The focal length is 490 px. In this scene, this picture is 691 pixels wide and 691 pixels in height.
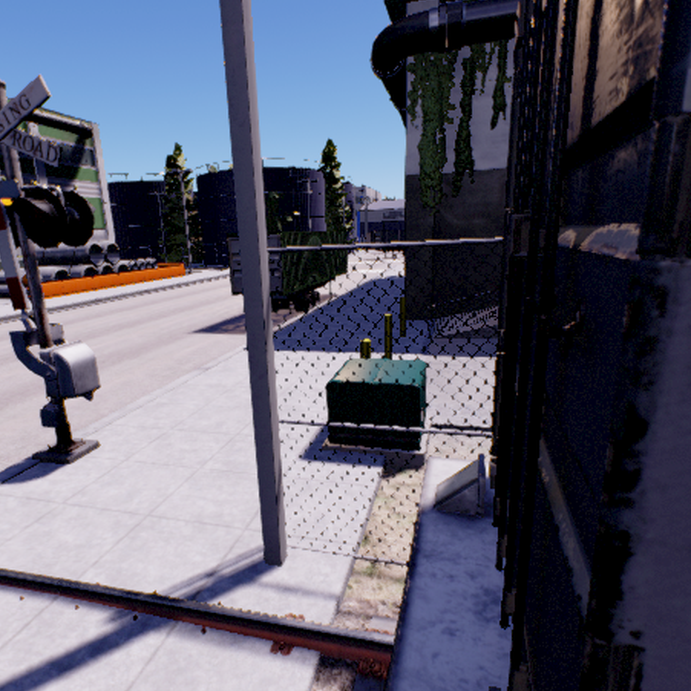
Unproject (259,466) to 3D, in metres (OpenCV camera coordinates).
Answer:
(-0.81, 1.12, 4.41)

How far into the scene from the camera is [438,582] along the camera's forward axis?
7.46ft

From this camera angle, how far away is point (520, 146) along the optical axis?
89.0 inches

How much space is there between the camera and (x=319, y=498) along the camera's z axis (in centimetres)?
586

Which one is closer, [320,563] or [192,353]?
[320,563]

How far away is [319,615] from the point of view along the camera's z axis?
157 inches

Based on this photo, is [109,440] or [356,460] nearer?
[356,460]

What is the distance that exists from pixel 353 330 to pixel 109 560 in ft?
41.0

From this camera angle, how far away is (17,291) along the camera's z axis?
671cm

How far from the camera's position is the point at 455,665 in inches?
71.8

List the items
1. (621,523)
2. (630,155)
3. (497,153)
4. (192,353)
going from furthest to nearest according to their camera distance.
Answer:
(497,153)
(192,353)
(630,155)
(621,523)

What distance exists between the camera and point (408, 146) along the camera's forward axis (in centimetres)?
1699

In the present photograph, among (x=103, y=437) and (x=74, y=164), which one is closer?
(x=103, y=437)

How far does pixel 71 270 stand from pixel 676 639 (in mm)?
44238

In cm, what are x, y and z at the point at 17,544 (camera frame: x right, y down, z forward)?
(-358, 217, 491)

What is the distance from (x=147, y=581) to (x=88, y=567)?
716 millimetres

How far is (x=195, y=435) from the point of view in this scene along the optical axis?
7835 millimetres

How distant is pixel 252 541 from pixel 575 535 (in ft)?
14.4

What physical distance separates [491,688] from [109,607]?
3.83 metres

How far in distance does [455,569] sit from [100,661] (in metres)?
2.98

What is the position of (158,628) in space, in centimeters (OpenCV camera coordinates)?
(-156, 235, 380)

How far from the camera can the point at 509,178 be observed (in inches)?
115

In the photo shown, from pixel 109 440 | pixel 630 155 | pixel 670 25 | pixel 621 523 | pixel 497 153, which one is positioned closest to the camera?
pixel 670 25
